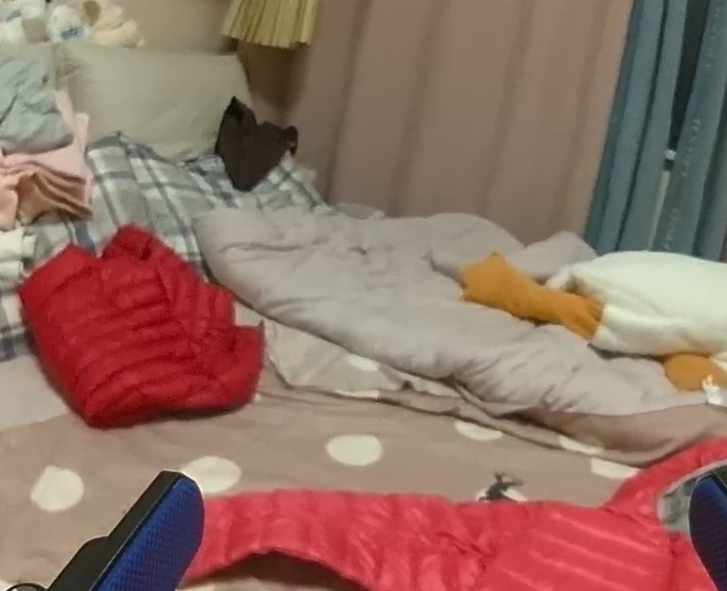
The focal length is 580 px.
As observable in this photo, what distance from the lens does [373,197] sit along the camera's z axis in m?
1.652

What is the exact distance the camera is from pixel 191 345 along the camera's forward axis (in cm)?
74.4

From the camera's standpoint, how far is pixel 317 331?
0.950 metres

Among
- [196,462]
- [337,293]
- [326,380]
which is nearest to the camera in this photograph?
[196,462]

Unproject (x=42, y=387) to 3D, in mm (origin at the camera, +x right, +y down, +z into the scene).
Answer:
(-438, 120, 689)

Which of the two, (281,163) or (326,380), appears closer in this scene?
(326,380)

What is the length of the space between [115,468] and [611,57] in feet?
4.617

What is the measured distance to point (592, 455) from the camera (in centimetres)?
71.1

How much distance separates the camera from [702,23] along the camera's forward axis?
1248 millimetres

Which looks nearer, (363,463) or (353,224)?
(363,463)

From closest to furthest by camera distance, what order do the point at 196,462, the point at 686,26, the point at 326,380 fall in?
the point at 196,462 < the point at 326,380 < the point at 686,26

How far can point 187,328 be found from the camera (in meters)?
0.766

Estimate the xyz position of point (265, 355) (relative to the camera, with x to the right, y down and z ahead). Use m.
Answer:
(-0.150, 0.090, 0.868)

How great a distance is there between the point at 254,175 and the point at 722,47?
4.084 ft

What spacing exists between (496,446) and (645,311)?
1.190ft

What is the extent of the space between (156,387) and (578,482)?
528mm

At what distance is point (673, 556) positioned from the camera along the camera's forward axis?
493mm

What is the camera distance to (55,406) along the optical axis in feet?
2.158

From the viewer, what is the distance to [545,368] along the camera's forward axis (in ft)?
2.596

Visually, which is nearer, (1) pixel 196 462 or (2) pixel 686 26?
(1) pixel 196 462

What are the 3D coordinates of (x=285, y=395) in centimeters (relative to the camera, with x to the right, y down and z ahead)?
(-10.9, 13.5, 78.1)

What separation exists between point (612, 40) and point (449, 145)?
52.8cm

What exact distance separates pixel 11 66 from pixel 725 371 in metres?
1.310
